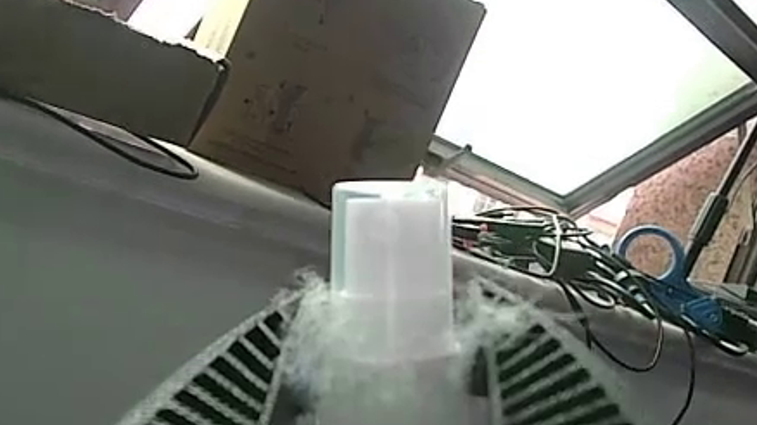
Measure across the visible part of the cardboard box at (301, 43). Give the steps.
Real size ≈ 19.4 cm
Edges: (211, 4), (444, 105)
Apparent size = √((444 − 211)² + (105 − 4)²) = 254 px
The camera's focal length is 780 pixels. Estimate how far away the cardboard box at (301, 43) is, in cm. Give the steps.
Depth = focal length × real size ÷ apparent size = 780 × 19.4 ÷ 254 = 59.6 cm
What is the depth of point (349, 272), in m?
0.117
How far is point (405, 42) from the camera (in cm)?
58.6
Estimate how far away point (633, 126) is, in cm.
149.9
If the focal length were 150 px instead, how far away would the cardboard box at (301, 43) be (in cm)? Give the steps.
Depth = focal length × real size ÷ apparent size = 150 × 19.4 ÷ 254 = 11.5 cm
